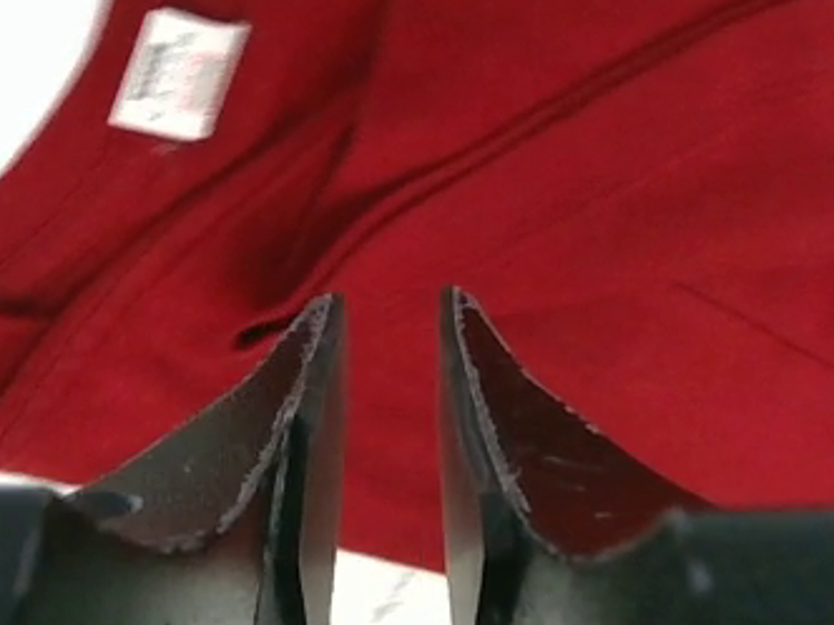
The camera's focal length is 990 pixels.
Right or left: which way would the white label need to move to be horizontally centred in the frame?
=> right
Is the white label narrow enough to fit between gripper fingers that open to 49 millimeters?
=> yes
